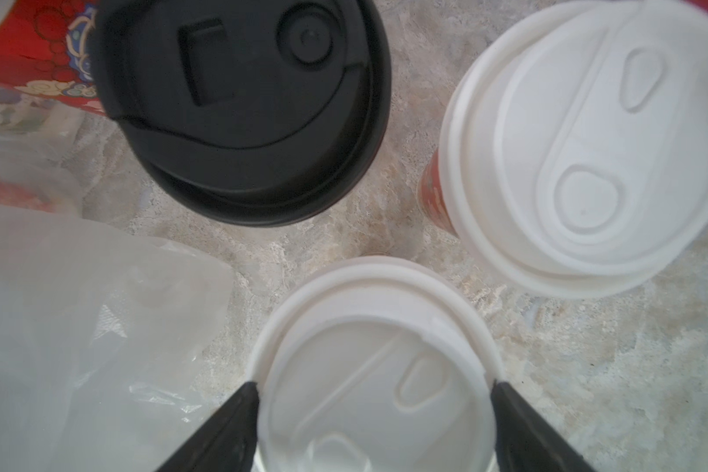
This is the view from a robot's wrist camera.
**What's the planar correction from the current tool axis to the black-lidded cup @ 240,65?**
0.043 meters to the left; 0.090 meters up

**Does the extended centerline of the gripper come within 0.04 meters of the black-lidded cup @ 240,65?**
No

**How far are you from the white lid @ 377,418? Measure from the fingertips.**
0.009 meters

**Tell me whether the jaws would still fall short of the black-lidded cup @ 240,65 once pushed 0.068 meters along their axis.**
No

